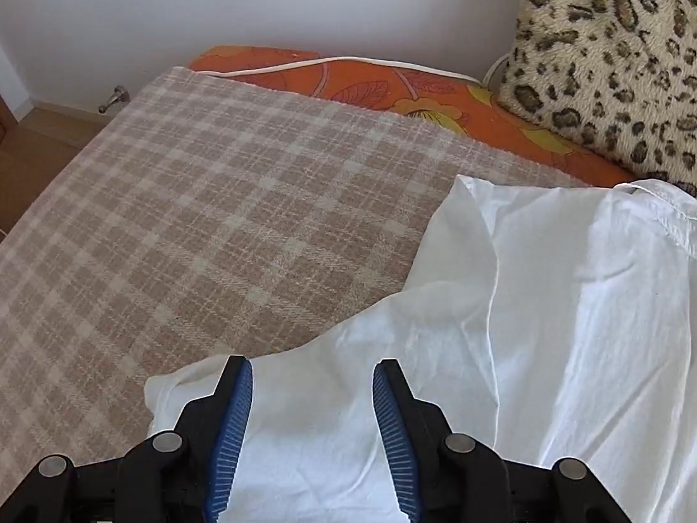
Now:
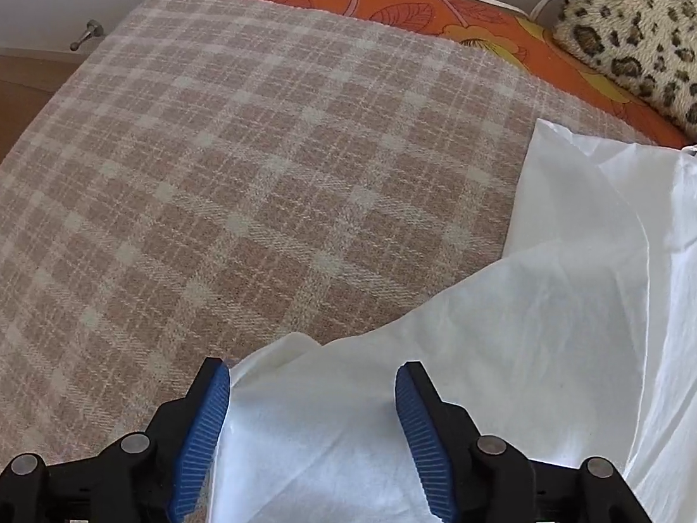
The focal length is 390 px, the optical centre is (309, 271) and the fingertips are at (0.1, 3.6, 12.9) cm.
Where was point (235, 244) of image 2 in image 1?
[194, 280]
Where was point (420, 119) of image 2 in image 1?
[353, 184]
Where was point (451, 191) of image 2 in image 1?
[367, 241]
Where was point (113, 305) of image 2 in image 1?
[103, 320]
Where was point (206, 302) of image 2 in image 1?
[168, 321]
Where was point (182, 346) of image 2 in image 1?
[146, 351]
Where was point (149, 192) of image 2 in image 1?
[139, 238]
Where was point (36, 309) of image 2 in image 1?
[45, 321]
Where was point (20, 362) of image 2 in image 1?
[27, 359]
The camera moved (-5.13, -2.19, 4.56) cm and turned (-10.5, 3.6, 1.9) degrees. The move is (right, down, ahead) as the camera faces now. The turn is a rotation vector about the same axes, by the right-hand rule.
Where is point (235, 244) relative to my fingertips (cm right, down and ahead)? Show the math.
Same point in image 1: (194, 280)
Lens distortion: small
With the camera's turn undone = (194, 280) rotated by (10.5, -3.6, -1.9) degrees = (164, 212)
Disparity in x = 164 − 235 = -71 px
Pixels from centre = 164 − 309 = -145 px
Depth = (focal length × move right − pixels from centre × move ahead) / disparity = (390 × (-5.13) − (-145) × 4.56) / (-71) = (-2000.7 − (-661.2)) / (-71) = -1339.5 / (-71) = 18.9 cm
Right of the camera = (x − centre x) × depth / focal length = (235 − 309) × 18.9 / 390 = -3.6 cm
Down from the camera = (y − centre y) × depth / focal length = (244 − 271) × 18.9 / 390 = -1.3 cm
From the fingertips = (right, down, depth) − fingertips = (-3.6, -1.3, 18.9) − (0.1, 3.6, 12.9) = (-3.7, -4.9, 6.0) cm
If I closed now, would that point be between the fingertips? no
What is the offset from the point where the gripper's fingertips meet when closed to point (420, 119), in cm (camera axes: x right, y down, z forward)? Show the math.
Same point in image 1: (353, 184)
Lens distortion: too large to triangulate
Depth by eye ≈ 20.2 cm
Right of the camera ≈ 6.3 cm
Down from the camera ≈ -8.6 cm
From the fingertips = (right, down, depth) − fingertips = (6.3, -8.6, 20.2) − (0.1, 3.6, 12.9) = (6.2, -12.2, 7.3) cm
If I closed now, would that point be between the fingertips? no
